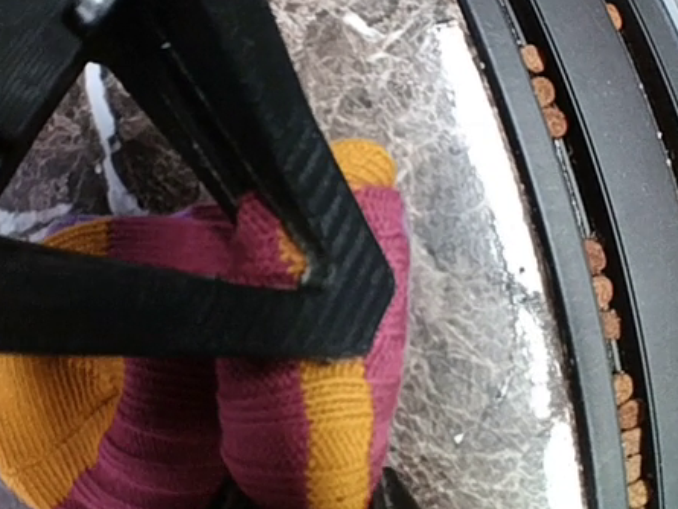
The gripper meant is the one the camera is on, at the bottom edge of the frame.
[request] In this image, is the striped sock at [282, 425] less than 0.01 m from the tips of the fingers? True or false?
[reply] false
